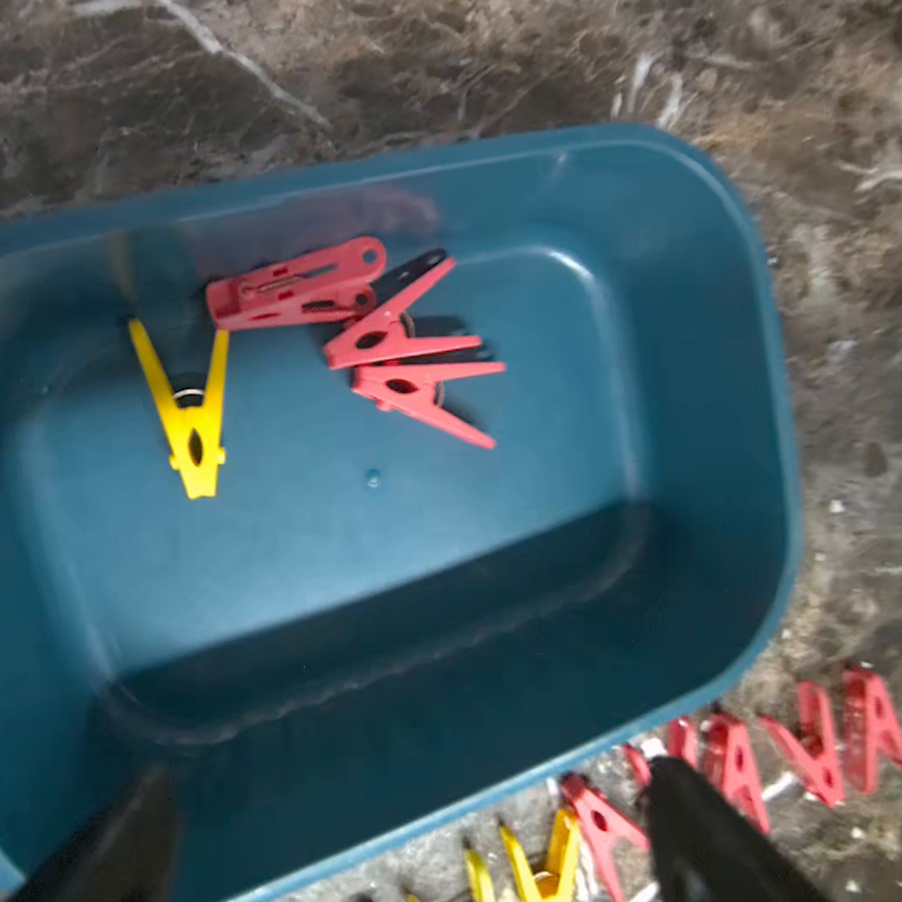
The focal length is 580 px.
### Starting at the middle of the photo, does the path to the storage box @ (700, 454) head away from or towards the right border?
Towards

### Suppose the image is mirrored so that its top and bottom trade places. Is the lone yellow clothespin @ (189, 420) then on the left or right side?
Left

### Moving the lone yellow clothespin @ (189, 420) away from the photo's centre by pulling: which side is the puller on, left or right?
Left

